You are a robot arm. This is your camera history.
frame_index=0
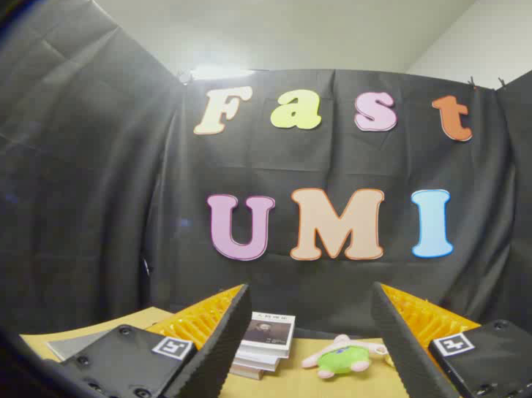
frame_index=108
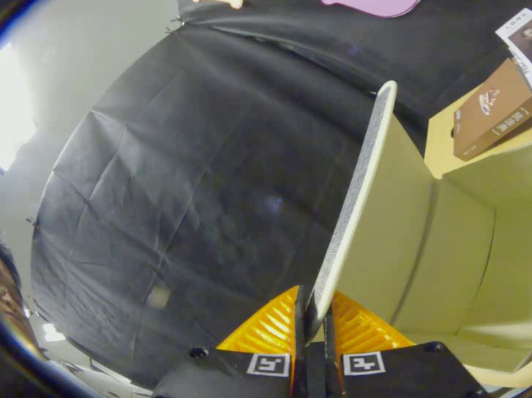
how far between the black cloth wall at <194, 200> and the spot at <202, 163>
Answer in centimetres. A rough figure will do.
They're about 14 centimeters apart.

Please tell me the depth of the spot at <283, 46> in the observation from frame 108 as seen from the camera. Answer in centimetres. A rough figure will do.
That's 86 centimeters.

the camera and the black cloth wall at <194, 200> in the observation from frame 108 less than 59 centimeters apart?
no

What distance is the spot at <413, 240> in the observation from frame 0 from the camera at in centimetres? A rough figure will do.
Depth: 79 centimeters.

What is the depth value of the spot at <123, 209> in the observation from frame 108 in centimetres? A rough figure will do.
That's 74 centimeters.

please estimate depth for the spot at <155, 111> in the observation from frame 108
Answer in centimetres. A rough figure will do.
83 centimeters, roughly.

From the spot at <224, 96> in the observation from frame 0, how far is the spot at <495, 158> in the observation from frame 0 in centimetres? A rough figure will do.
approx 148 centimeters

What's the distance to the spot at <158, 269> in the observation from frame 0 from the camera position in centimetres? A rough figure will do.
I'd say 106 centimeters.

